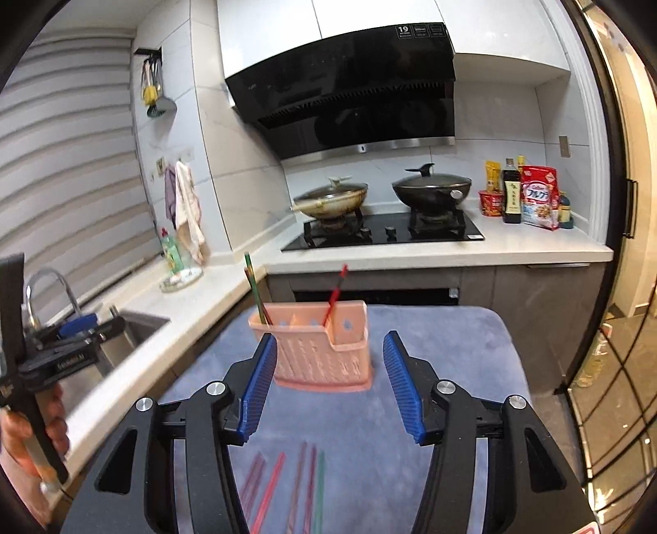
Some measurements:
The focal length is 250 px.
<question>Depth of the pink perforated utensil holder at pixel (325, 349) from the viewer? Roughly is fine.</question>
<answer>around 38 cm</answer>
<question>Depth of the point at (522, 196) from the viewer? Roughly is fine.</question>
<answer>around 78 cm</answer>
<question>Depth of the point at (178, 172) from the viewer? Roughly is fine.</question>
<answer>around 83 cm</answer>
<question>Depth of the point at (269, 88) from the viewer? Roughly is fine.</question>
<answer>around 80 cm</answer>
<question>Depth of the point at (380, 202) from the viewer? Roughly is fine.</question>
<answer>around 127 cm</answer>
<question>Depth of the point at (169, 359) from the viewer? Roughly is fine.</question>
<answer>around 51 cm</answer>
